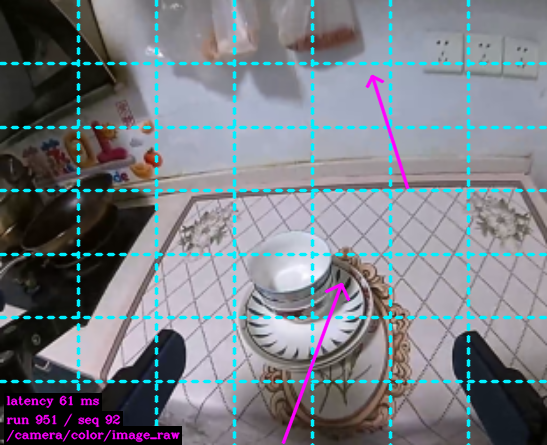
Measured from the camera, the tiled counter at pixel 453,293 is 45.8 centimetres away.
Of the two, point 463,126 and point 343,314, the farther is point 463,126.
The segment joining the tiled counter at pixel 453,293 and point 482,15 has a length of 52.7 centimetres.
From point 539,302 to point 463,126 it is 41.1 centimetres.
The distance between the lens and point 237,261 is 63.5 centimetres.
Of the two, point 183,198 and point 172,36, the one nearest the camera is point 172,36.
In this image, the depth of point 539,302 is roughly 38.9 centimetres.
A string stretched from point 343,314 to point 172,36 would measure 59.4 centimetres.
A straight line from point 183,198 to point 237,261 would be 32.7 centimetres long.
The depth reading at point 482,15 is 43.9 centimetres.
